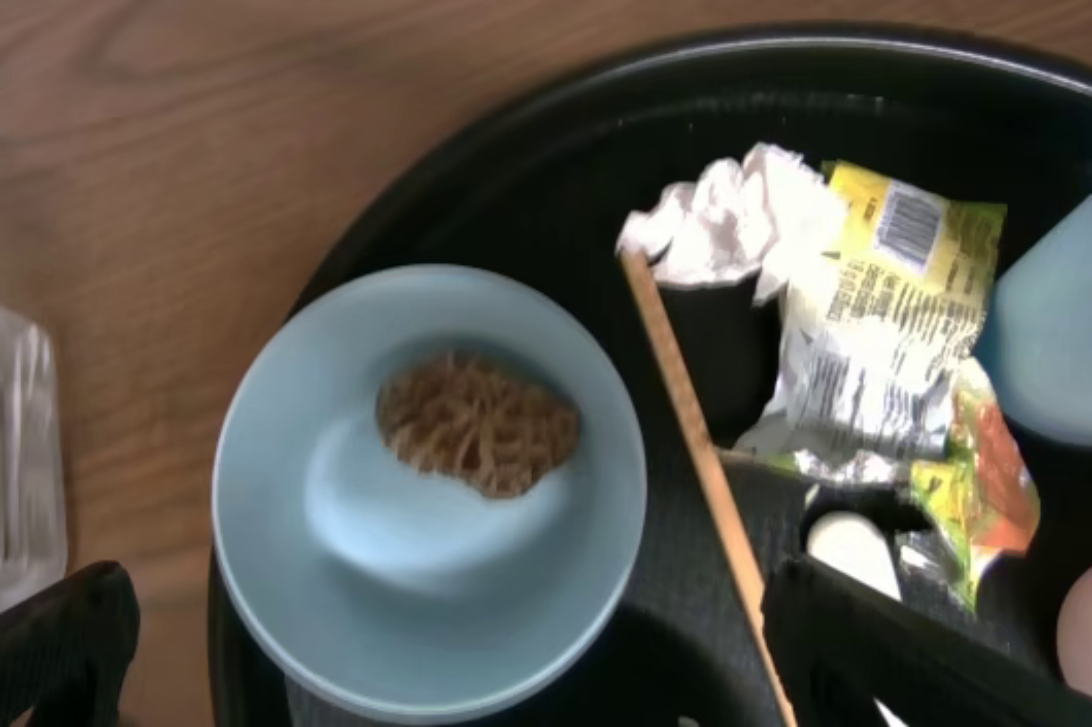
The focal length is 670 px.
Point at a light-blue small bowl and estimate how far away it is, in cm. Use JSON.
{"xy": [427, 594], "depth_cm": 21.9}
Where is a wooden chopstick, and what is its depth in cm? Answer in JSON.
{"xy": [746, 575], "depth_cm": 20.4}
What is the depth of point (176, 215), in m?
0.281
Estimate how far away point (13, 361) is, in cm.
24.4
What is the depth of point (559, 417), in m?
0.208
